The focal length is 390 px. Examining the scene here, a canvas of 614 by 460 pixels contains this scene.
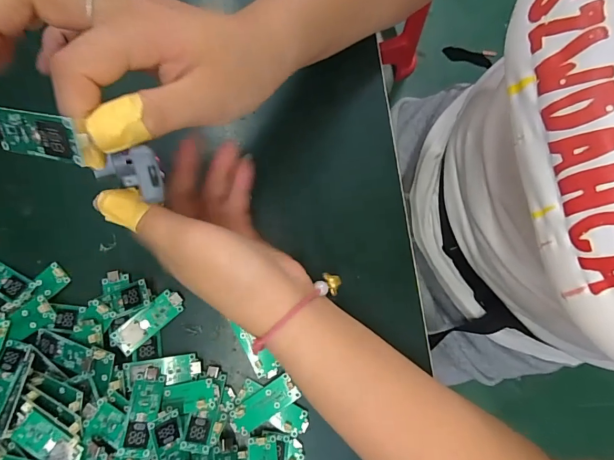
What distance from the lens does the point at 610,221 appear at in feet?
0.549

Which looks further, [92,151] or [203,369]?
[203,369]

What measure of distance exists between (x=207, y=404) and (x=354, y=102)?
242 millimetres

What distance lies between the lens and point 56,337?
25.7cm

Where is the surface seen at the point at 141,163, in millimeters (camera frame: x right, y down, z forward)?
(-67, -27, 155)

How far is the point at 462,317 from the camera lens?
0.405m

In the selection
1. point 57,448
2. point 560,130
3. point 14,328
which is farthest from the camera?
point 14,328

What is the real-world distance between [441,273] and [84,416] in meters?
0.325

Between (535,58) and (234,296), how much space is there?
0.604 ft

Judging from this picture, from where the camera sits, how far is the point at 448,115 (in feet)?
1.381

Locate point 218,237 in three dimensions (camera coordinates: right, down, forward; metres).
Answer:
(-0.044, 0.004, 0.191)

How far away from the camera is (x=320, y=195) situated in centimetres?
31.0

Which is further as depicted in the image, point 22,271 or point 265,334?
point 22,271

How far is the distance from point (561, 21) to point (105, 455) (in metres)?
0.329

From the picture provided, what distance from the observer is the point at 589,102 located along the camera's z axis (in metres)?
0.172

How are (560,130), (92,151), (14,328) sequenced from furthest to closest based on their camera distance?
(14,328), (560,130), (92,151)

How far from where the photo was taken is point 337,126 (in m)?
0.310

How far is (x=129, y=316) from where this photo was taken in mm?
264

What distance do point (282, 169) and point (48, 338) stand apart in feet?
0.672

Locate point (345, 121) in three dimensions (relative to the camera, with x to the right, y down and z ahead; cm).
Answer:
(2.9, -8.5, 30.9)

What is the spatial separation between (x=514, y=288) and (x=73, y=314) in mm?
327

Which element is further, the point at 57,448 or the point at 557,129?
the point at 57,448

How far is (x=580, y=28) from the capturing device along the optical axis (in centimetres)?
17.4
